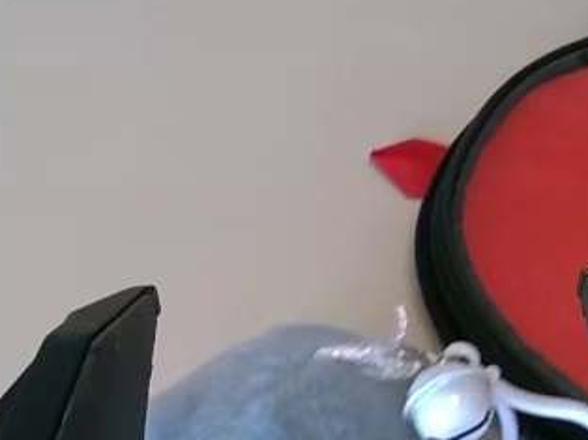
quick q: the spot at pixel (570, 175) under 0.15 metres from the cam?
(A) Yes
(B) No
B

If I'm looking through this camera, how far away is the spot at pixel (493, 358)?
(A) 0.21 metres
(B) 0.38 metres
A

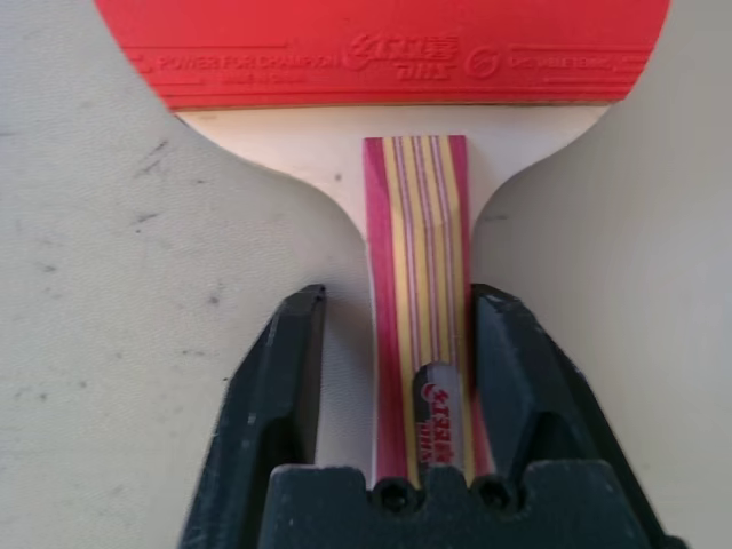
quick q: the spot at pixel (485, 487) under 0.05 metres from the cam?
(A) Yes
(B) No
B

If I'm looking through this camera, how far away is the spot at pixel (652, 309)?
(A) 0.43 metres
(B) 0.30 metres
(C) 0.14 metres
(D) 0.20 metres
C

